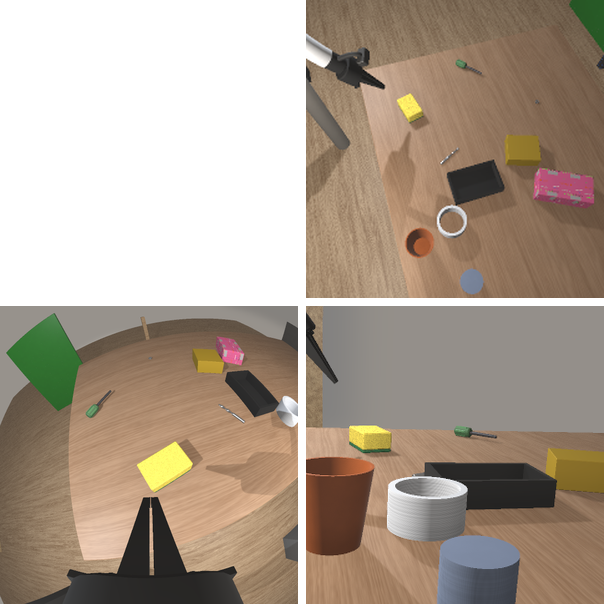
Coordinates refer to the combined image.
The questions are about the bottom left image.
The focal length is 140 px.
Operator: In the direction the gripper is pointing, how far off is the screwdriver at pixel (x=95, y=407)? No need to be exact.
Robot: Approximately 28 cm.
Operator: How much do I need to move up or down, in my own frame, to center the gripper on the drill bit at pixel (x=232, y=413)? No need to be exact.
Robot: Estimate: 12 cm up.
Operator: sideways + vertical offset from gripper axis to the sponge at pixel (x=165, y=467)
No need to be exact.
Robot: Adjust 3 cm to the right and 0 cm up.
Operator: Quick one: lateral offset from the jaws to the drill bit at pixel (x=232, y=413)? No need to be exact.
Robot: Around 22 cm to the right.
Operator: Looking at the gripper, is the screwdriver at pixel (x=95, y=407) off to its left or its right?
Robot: The answer is left.
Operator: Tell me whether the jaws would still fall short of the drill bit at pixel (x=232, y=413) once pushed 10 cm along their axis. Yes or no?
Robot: yes
